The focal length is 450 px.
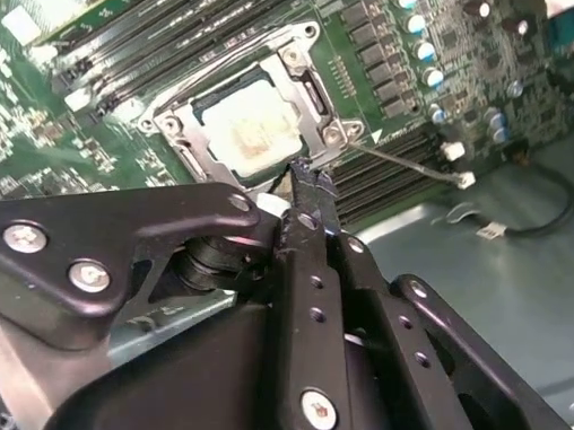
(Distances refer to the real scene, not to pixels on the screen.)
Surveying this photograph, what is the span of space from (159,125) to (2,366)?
0.577 ft

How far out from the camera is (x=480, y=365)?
9.8 cm

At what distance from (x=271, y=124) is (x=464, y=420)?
0.176 metres

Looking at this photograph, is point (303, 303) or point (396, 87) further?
point (396, 87)

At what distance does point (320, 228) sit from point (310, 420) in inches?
2.71

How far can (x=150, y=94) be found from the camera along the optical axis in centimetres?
22.0

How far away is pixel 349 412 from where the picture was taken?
6.5 centimetres

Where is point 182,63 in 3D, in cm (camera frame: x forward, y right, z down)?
(21.2, -5.0, -7.2)

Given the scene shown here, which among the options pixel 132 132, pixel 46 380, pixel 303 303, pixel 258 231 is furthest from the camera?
pixel 132 132

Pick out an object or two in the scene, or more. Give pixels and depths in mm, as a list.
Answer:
- thin silver locking lever (394, 159): 233 mm
- cpu (251, 126): 226 mm

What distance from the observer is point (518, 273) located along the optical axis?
8.15 inches

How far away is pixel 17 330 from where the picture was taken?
6.6 cm

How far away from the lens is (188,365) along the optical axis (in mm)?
67

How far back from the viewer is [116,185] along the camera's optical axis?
247mm

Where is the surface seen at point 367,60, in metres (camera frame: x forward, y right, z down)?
(0.216, 0.039, -0.074)

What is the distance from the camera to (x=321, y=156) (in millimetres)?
242

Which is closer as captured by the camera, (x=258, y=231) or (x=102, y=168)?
(x=258, y=231)

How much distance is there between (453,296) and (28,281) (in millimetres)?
194
